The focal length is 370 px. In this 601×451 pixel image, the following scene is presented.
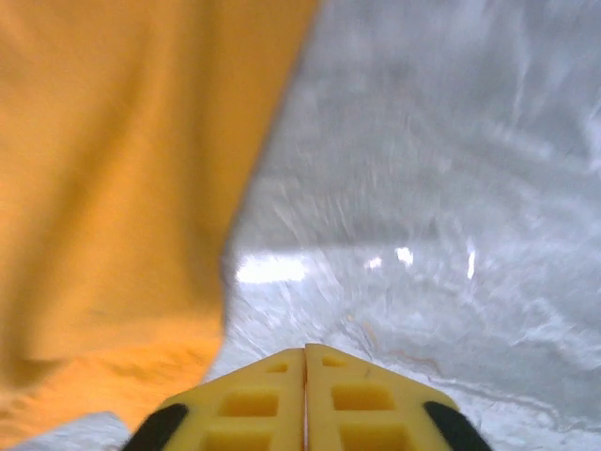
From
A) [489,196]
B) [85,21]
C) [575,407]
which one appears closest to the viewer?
[85,21]

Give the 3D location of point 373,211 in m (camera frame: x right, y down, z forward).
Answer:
(0.024, -0.005, 0.121)

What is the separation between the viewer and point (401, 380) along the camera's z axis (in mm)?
72

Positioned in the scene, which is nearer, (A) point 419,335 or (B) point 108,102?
(B) point 108,102

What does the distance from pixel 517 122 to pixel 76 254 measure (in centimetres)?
14.7

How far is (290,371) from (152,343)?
8.1cm

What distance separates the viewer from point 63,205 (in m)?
0.114

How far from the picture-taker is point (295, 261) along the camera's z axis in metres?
0.127

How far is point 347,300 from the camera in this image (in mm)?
132

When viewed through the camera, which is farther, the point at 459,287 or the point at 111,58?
the point at 459,287

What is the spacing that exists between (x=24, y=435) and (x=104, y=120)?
0.457ft

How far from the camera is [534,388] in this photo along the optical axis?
14.8cm

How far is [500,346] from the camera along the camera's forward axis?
0.460 ft

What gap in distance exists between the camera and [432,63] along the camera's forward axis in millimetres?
105

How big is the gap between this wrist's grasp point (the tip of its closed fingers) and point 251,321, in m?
0.046

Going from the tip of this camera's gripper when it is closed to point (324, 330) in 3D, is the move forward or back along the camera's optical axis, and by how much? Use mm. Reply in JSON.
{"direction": "forward", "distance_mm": 43}

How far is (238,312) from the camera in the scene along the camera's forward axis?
133 mm

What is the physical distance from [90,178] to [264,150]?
54mm

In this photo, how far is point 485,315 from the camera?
0.135 metres

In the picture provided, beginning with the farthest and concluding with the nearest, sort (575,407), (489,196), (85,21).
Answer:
(575,407) > (489,196) > (85,21)

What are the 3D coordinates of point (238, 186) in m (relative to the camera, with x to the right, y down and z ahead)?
(-0.020, -0.012, 0.116)

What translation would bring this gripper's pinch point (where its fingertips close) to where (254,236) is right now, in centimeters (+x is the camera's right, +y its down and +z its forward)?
(-1.7, -3.2, 3.0)

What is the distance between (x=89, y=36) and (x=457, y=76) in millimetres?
104

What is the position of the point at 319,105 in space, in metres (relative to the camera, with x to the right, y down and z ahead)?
(0.005, -0.036, 0.109)

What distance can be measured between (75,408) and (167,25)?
0.484ft

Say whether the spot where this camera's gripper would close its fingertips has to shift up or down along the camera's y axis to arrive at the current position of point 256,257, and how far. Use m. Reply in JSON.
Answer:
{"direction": "up", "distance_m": 0.024}

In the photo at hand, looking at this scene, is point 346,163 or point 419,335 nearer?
point 346,163
